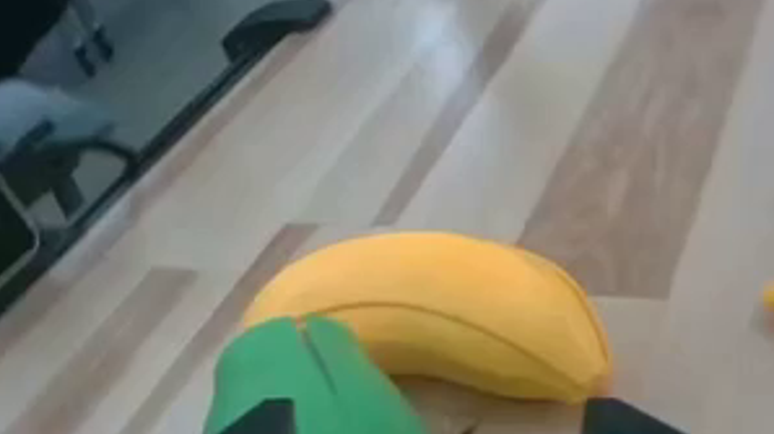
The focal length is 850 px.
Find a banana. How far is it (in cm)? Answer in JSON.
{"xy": [437, 315], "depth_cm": 18.6}
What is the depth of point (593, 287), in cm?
21.4
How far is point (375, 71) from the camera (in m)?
0.366
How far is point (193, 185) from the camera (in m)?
0.339
